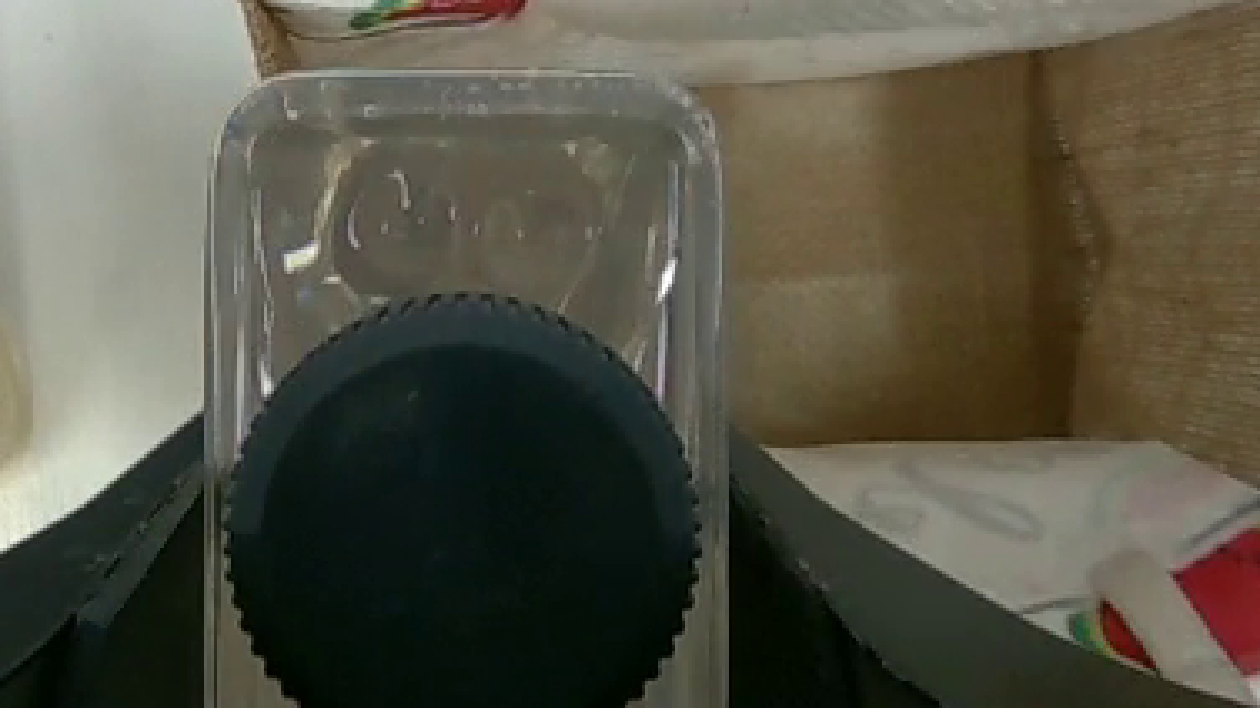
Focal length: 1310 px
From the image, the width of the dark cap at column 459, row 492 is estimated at 3.5 centimeters.
